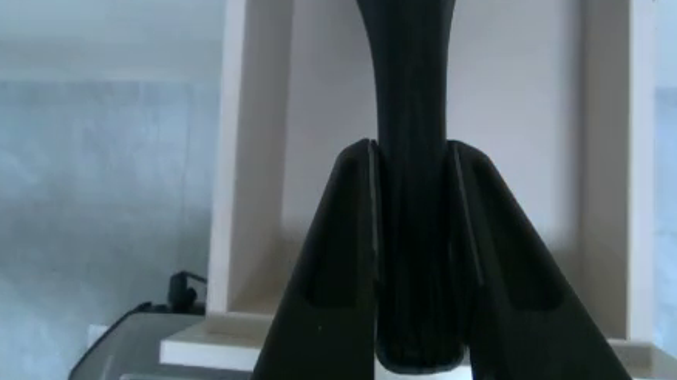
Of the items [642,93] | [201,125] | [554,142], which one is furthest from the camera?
[201,125]

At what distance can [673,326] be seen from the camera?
33.39 inches

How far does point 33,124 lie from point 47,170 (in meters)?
0.098

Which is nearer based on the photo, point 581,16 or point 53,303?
point 581,16

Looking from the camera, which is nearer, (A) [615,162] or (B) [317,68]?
(A) [615,162]

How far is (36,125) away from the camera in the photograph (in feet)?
3.452

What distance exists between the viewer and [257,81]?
1.549 ft

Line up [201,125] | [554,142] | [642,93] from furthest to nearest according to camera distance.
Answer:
[201,125], [554,142], [642,93]

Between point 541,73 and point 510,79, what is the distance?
3.4cm

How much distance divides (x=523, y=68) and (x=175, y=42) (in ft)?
1.411

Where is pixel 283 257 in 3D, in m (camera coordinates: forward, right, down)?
(0.564, -0.058, 0.073)

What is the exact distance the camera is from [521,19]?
0.536m

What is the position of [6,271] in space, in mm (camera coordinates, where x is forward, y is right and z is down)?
(1084, -670, 164)

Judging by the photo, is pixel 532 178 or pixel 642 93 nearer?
pixel 642 93

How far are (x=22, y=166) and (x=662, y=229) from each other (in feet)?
4.023

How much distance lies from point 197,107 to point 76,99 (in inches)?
10.15

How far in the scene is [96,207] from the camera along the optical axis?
1.029m

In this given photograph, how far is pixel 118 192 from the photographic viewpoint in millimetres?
1016

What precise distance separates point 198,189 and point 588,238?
2.310 ft

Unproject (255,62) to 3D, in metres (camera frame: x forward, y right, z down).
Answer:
(0.465, -0.074, -0.117)

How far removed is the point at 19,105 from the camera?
1.059 metres

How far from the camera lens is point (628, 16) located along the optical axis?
1.316 ft

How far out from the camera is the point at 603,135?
0.455 m
